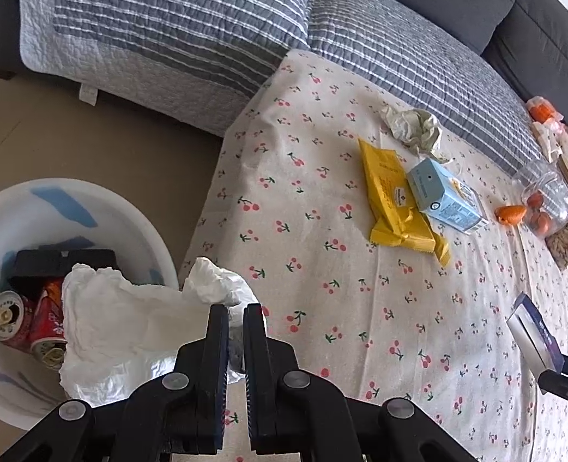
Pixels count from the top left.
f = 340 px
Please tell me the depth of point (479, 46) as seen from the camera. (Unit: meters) ~0.813 m
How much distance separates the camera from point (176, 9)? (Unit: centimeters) ~41.9 cm
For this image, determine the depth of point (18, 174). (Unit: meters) ~0.491 m
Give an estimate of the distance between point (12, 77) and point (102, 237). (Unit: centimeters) ~72.2 cm
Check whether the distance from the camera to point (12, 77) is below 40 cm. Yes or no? no
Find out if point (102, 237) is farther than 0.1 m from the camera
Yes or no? yes
